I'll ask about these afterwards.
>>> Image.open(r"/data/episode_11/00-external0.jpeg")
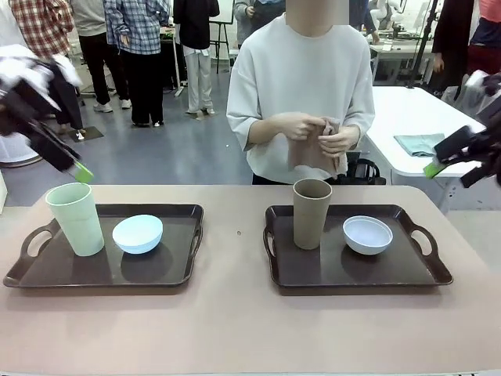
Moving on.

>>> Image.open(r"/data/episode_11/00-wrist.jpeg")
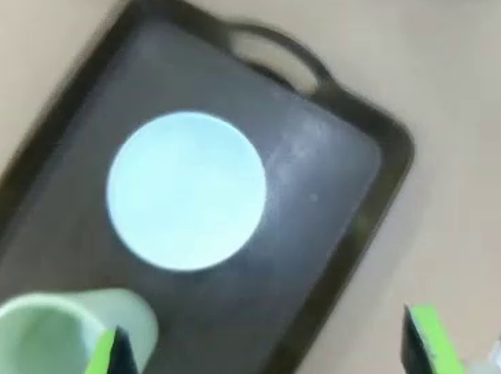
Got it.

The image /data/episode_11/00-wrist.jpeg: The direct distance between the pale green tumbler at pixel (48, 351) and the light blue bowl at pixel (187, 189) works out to 15.4 cm.
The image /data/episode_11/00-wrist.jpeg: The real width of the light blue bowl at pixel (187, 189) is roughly 11.6 cm.
